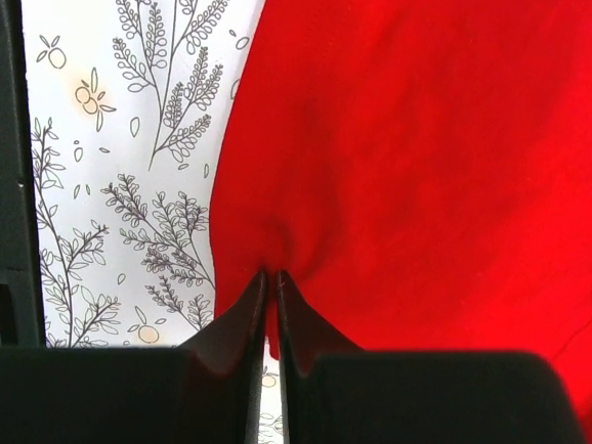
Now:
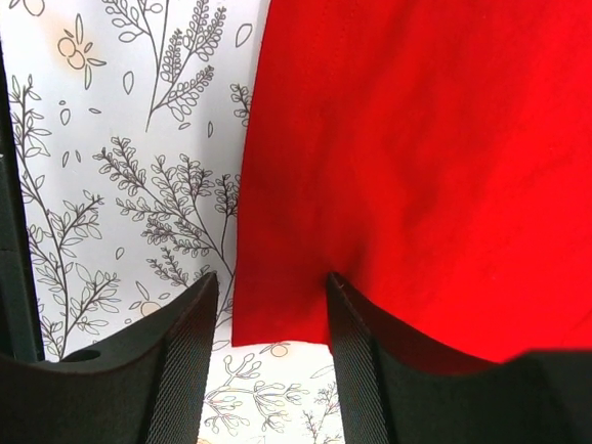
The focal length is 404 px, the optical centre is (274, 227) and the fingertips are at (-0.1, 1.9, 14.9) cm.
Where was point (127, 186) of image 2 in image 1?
[130, 218]
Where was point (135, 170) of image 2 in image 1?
[138, 204]
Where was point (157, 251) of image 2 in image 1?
[155, 278]
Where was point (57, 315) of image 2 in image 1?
[62, 333]
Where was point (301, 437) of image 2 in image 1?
out of view
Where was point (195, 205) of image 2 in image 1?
[191, 238]
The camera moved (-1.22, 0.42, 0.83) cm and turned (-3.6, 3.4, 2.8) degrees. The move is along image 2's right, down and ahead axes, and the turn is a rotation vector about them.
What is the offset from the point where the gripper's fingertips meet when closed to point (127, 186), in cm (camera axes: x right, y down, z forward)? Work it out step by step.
In image 1: (130, 218)
Lens distortion: small
Without the rotation = (130, 218) rotated by (3.6, -3.4, -2.8) degrees = (101, 200)
Disparity in x = 101 - 127 = -26 px
Pixels from centre = 101 - 274 = -173 px
Depth = (focal length * move right - pixels from centre * move ahead) / disparity = (404 * (-1.22) - (-173) * 0.83) / (-26) = (-492.88 - (-143.59)) / (-26) = -349.29 / (-26) = 13.4 cm
Right of the camera = (x - centre x) * depth / focal length = (127 - 274) * 13.4 / 404 = -4.9 cm
Down from the camera = (y - centre y) * depth / focal length = (186 - 227) * 13.4 / 404 = -1.4 cm
Offset = (right, down, depth) - fingertips = (-4.9, -1.4, 13.4) - (-0.1, 1.9, 14.9) = (-4.8, -3.3, -1.5) cm
Between the fingers? no
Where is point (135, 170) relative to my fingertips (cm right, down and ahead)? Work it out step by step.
In image 1: (138, 204)
Lens distortion: small
Without the rotation = (138, 204) rotated by (3.6, -3.4, -2.8) degrees = (108, 185)
Disparity in x = 108 - 135 = -27 px
Pixels from centre = 108 - 274 = -166 px
Depth = (focal length * move right - pixels from centre * move ahead) / disparity = (404 * (-1.22) - (-166) * 0.83) / (-27) = (-492.88 - (-137.78)) / (-27) = -355.1 / (-27) = 13.2 cm
Right of the camera = (x - centre x) * depth / focal length = (135 - 274) * 13.2 / 404 = -4.5 cm
Down from the camera = (y - centre y) * depth / focal length = (170 - 227) * 13.2 / 404 = -1.9 cm
Offset = (right, down, depth) - fingertips = (-4.5, -1.9, 13.2) - (-0.1, 1.9, 14.9) = (-4.4, -3.8, -1.7) cm
Between the fingers? no
